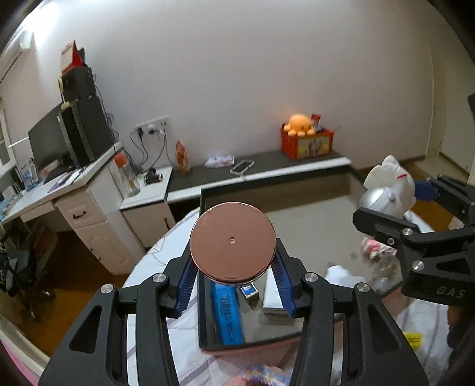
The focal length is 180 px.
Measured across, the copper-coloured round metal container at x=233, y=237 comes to 4.4cm.
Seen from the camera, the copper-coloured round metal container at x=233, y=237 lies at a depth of 9.2cm.
